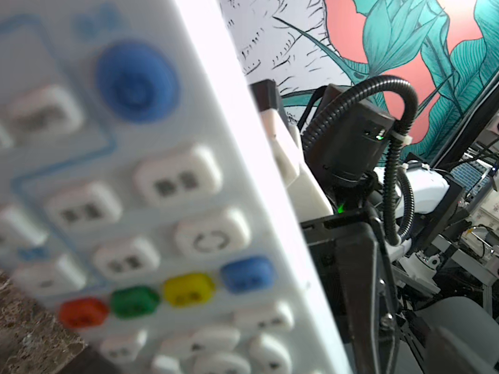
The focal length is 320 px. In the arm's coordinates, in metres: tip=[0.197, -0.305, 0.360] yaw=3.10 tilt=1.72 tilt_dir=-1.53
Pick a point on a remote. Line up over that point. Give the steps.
Remote: at (22, 78)
Spot straight below the gripper: below the picture
Error right in the picture ≈ -0.059 m
Error up in the picture ≈ -0.040 m (as if seen from straight overhead; perspective puts the point's pixel above the landing spot)
Picture right, in the arm's axes = (cos(yaw), sin(yaw)) = (cos(3.10), sin(3.10)) = (-0.999, 0.042)
Picture up, in the arm's axes = (-sin(yaw), cos(yaw)) = (-0.042, -0.999)
Move = error right × picture right + error up × picture up = -0.059 × (-0.999, 0.042) + (-0.040) × (-0.042, -0.999) = (0.061, 0.037) m
Goal = tip + move = (0.197, -0.305) + (0.061, 0.037) = (0.258, -0.268) m
Length of the move = √(0.061² + 0.037²) = 0.071 m
Lined up before moving (within 0.02 m)? 0.071 ≥ 0.02, so no
